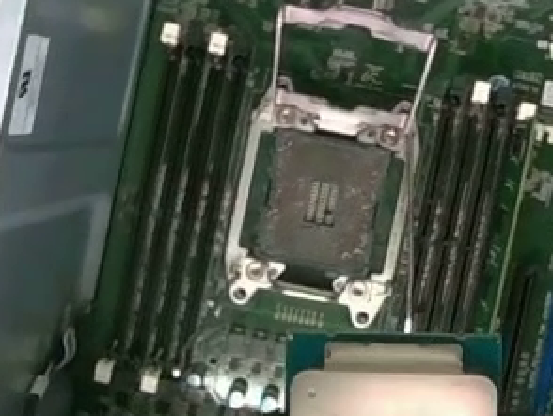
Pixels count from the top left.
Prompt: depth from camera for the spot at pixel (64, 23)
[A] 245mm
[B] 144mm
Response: A

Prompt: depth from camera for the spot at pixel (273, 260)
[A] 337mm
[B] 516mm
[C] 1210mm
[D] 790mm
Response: A

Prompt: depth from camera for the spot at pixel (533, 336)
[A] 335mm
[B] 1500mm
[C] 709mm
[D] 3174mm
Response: A

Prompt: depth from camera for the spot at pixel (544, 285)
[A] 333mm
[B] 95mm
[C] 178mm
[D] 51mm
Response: A

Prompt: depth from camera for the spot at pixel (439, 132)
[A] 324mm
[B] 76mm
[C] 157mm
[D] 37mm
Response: A

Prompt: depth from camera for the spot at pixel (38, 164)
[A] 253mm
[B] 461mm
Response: A

